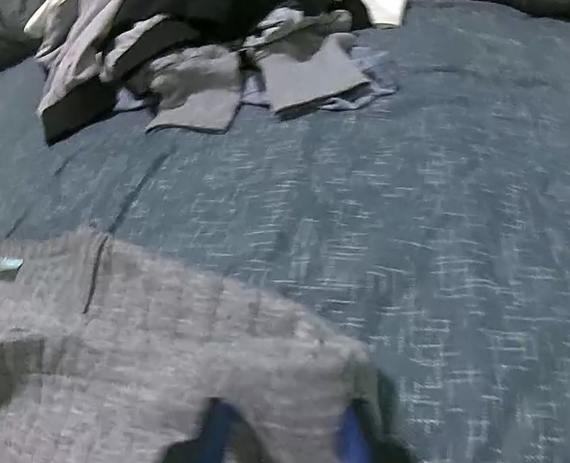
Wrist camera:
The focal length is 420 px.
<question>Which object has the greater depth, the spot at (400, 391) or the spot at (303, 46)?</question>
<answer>spot at (303, 46)</answer>
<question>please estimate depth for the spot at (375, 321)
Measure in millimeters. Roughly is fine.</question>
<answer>170</answer>
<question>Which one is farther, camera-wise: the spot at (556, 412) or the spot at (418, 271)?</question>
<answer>spot at (418, 271)</answer>
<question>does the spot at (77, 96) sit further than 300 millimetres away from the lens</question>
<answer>yes</answer>
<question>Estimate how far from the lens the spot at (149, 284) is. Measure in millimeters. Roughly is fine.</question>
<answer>187</answer>
